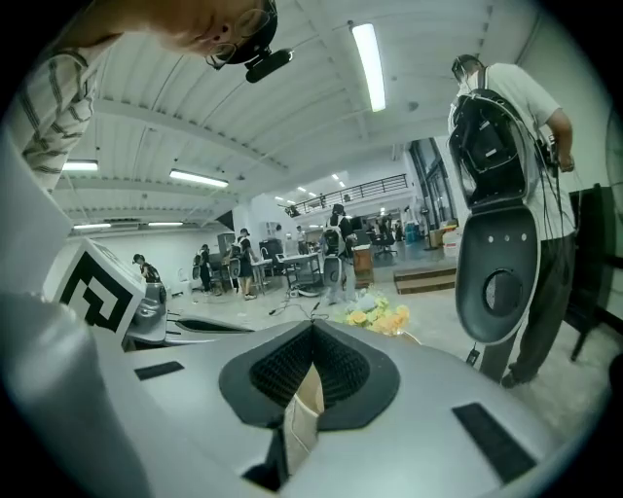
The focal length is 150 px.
| camera distance the spot at (221, 237) minus the spot at (285, 145) | 2.32 m. |
| the spot at (304, 148) range from camera | 2.54 m. |
| 3D dist the flowers near (376, 313) to the spot at (304, 148) | 3.04 m. |
| 3D distance between the spot at (285, 145) and the spot at (225, 144) | 1.00 m. |
| greater camera distance (the spot at (434, 266), the flowers near (376, 313)) | The spot at (434, 266). |
| the spot at (225, 144) z-depth | 1.76 m. |
| measured distance the spot at (417, 302) to the spot at (181, 287) | 6.78 m. |
